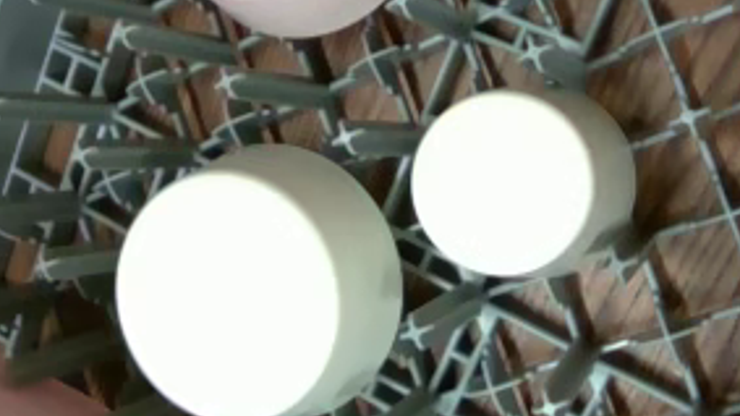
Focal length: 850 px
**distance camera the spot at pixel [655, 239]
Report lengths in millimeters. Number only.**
344

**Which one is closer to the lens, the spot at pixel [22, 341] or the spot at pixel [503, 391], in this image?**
spot at pixel [503, 391]

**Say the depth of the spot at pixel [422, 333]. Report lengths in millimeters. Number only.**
344

